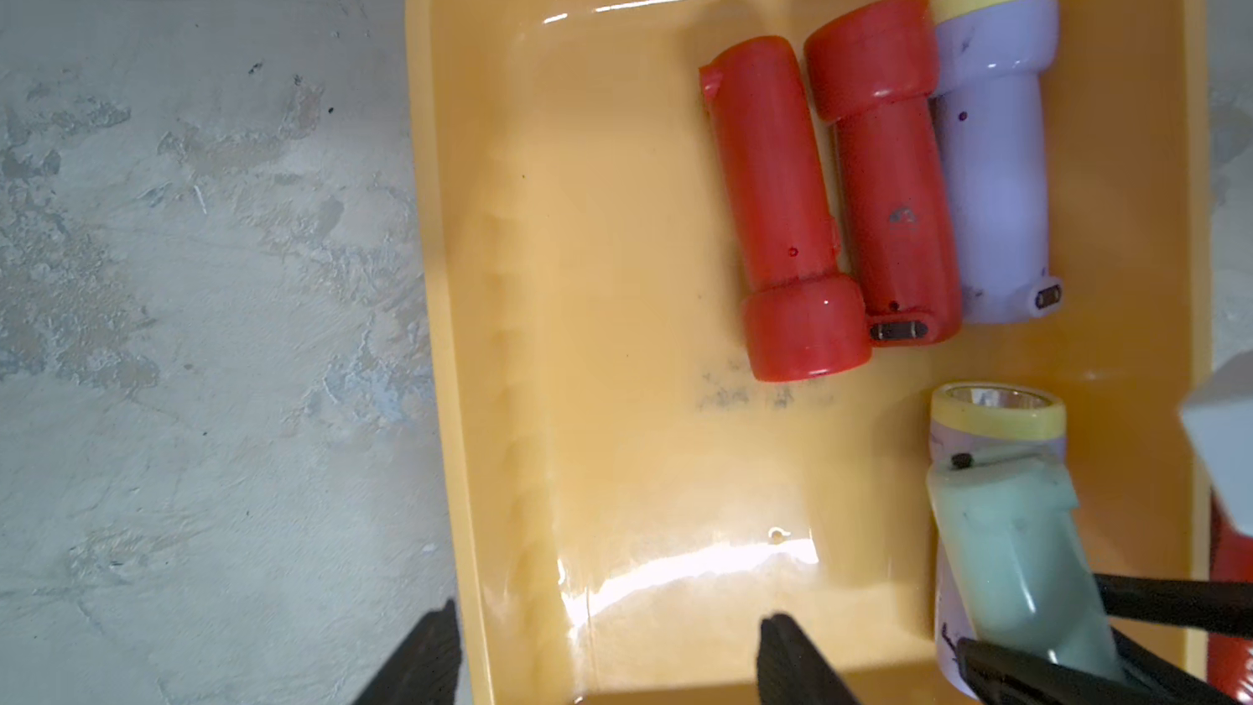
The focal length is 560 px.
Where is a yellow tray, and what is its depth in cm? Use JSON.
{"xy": [670, 498], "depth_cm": 25.2}
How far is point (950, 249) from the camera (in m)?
0.21
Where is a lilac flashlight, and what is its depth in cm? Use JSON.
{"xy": [995, 15], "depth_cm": 20.1}
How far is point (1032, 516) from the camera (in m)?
0.18
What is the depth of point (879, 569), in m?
0.26
